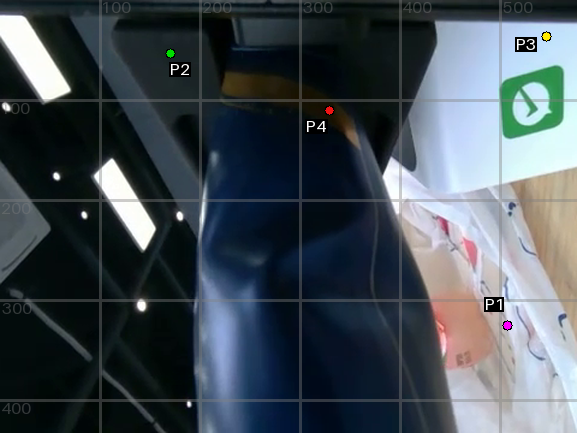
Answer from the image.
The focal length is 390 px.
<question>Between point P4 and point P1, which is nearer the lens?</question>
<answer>Point P4, by the look of it.</answer>
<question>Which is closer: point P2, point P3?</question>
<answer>I'd say point P2.</answer>
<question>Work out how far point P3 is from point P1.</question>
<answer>Around 24.8 cm, point to point.</answer>
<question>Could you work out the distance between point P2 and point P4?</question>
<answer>It comes to 2.9 cm.</answer>
